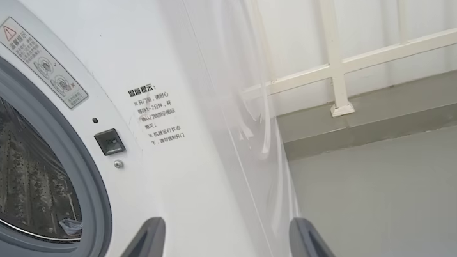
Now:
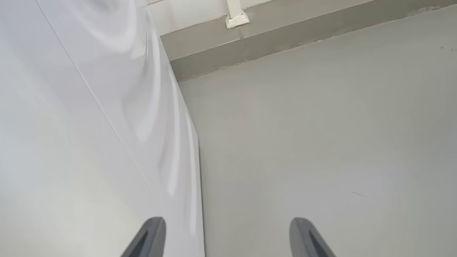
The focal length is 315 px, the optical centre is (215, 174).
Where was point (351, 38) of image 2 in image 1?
out of view
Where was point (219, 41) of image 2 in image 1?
[326, 128]
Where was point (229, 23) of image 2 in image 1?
[334, 112]
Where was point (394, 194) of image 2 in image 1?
out of view
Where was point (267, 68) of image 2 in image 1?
[372, 155]
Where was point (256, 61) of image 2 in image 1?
[360, 147]
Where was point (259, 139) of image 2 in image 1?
[365, 227]
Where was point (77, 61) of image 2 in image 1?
[248, 179]
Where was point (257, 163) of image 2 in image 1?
[363, 252]
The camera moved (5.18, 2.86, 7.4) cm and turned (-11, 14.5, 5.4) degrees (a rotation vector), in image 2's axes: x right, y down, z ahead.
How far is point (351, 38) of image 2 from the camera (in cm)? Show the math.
Match in image 1: out of view, so can't triangulate
Depth by eye ≈ 82.3 cm
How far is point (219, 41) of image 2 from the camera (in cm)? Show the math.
Match in image 1: (326, 128)
Lens distortion: small
Without the rotation = (326, 128) rotated by (11, -14.5, -5.4) degrees = (238, 61)
Disparity in y = 61 - 41 = 20 px
Pixels from centre = 61 - 174 = -113 px
Depth = (focal length * move down - pixels from centre * move ahead) / disparity = (315 * 2.86 - (-113) * 7.4) / 20 = (900.9 - (-836.2)) / 20 = 1737.1 / 20 = 86.9 cm
